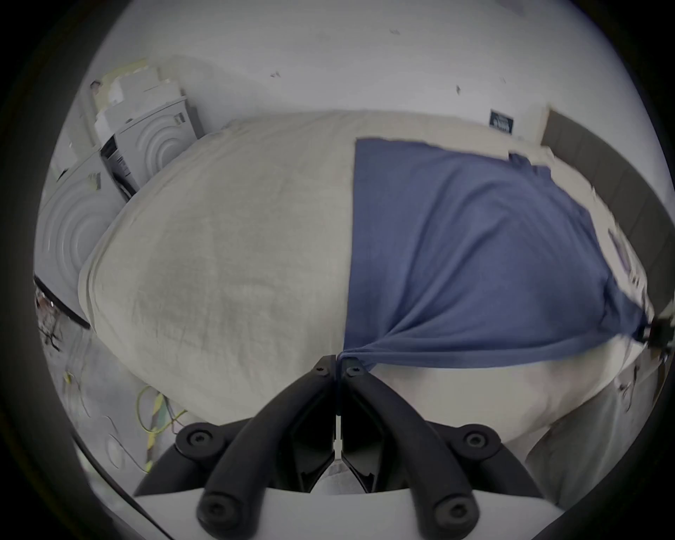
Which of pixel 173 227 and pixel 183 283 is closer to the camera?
pixel 183 283

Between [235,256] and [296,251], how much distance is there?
0.082m

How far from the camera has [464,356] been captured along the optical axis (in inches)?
5.53

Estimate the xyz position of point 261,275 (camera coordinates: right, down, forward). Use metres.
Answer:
(-0.085, 0.005, 0.209)

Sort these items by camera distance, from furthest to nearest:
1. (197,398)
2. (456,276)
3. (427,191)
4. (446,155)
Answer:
(446,155) → (427,191) → (456,276) → (197,398)

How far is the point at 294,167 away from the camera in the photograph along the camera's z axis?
0.348 meters

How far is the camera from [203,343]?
166 millimetres

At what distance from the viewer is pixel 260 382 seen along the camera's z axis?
146 mm

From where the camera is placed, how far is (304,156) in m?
0.374

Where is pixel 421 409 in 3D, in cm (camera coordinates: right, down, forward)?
(6.8, 11.3, 12.8)

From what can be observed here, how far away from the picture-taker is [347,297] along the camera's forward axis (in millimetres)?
188

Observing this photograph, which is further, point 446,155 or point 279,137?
point 279,137

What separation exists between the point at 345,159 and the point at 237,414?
42.2 centimetres

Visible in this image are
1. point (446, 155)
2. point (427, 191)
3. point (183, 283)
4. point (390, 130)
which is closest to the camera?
point (183, 283)

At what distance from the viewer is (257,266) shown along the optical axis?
0.217m

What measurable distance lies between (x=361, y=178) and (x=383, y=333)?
248mm

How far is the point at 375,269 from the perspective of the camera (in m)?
0.202

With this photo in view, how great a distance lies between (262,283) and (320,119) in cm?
73.1

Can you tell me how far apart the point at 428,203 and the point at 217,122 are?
4.766 feet

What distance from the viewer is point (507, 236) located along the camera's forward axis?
0.713 ft

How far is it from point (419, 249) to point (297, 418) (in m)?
0.203

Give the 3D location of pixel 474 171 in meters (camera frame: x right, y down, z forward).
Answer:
(0.283, -0.205, 0.317)

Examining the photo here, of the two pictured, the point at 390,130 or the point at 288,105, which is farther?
the point at 288,105
